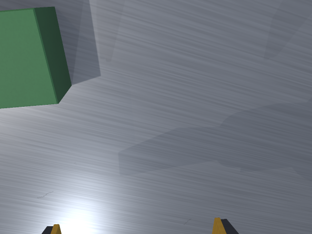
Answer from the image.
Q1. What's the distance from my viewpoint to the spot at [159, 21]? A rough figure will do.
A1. 108 mm

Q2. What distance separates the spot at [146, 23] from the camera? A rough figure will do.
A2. 107 mm

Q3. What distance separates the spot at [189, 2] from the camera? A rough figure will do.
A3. 105 mm

